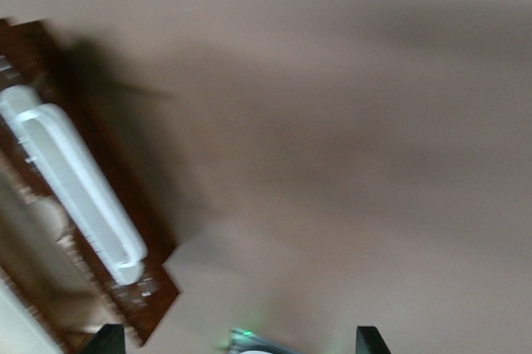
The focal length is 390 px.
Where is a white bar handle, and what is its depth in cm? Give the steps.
Position in the image: (71, 186)
Edge pixels: (14, 86), (141, 276)
Span in the image = √((141 - 14)² + (276 - 86)²) = 229 px
Physical span ≈ 21.7 cm
Depth = focal length · physical span / span in the image = 390 · 21.7 / 229 = 37.0 cm
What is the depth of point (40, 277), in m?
0.439
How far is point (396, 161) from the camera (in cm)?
39.1
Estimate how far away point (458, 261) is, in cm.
43.2
